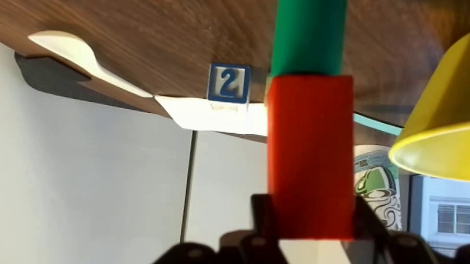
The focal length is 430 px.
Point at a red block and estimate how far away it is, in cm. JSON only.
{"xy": [310, 99], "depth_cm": 15.6}
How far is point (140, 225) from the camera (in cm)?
167.1
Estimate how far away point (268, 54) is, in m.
0.29
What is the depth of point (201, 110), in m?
0.44
